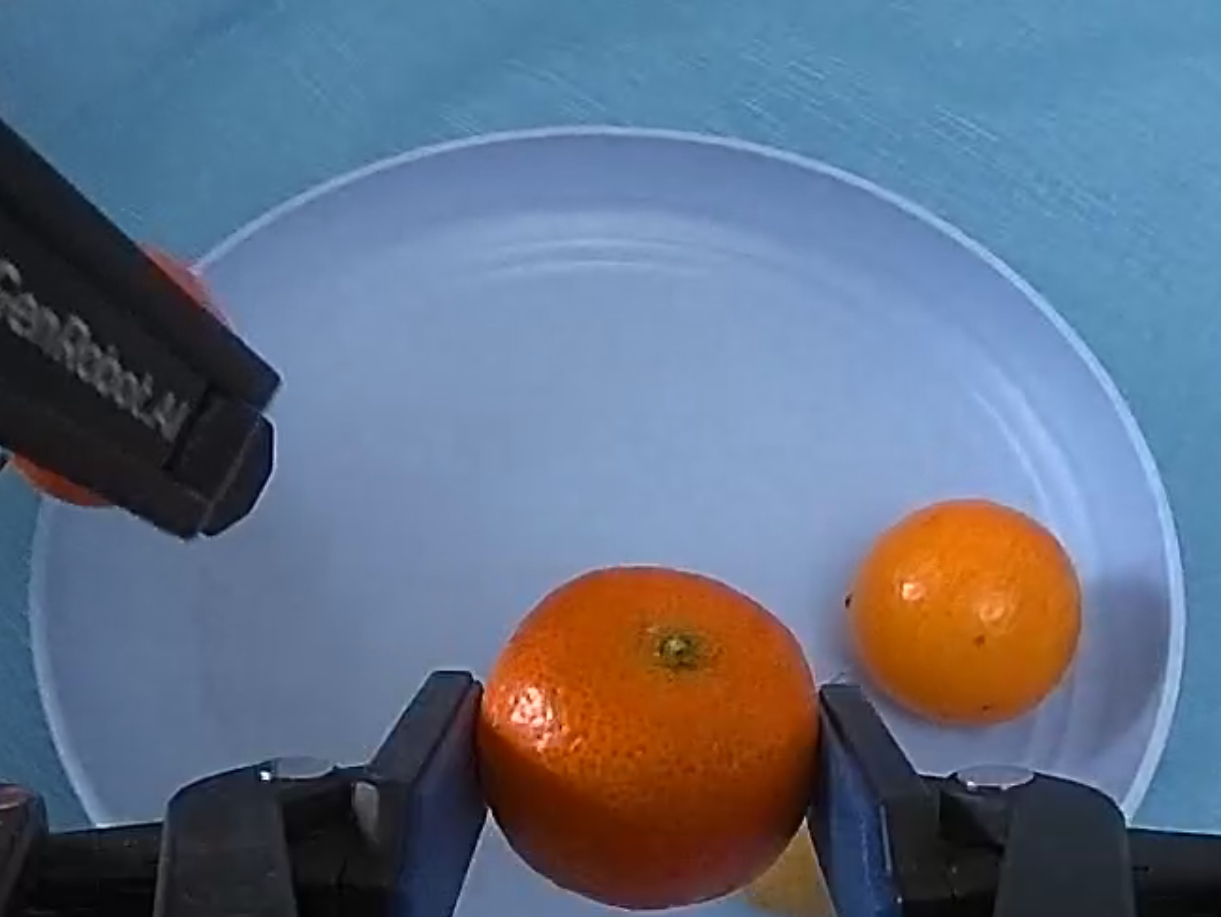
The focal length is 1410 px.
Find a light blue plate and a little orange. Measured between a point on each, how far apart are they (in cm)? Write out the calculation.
Light blue plate: at (555, 356), depth: about 27.1 cm
Little orange: at (649, 730), depth: about 12.0 cm
Gap in the image plane: about 4.0 cm
Depth gap = 27.1 - 12.0 = 15.1 cm
Distance = sqrt(gap in the image plane^2 + depth gap^2) = sqrt(4.0^2 + 15.1^2) = 15.6 cm
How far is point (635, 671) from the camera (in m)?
0.123
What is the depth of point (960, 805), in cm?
9.7
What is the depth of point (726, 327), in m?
0.277
